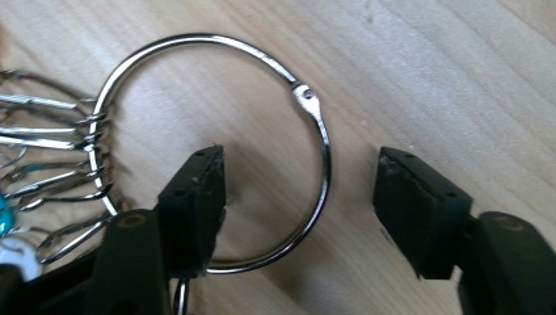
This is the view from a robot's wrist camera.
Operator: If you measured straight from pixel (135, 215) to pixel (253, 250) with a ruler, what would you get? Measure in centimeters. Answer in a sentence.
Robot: In the real scene, pixel (135, 215) and pixel (253, 250) are separated by 6.3 centimeters, point to point.
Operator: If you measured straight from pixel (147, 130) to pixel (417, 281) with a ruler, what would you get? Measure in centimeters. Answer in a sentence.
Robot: In the real scene, pixel (147, 130) and pixel (417, 281) are separated by 12.6 centimeters, point to point.
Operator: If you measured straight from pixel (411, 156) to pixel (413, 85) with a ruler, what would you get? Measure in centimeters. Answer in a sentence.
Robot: In the real scene, pixel (411, 156) and pixel (413, 85) are separated by 3.1 centimeters, point to point.
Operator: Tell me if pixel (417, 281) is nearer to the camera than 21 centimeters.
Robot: Yes.
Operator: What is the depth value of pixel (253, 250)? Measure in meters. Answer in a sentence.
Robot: The range from the camera to pixel (253, 250) is 0.119 meters.
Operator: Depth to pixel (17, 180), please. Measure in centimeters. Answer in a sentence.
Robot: Relative to the camera, pixel (17, 180) sits at a depth of 11.1 centimeters.
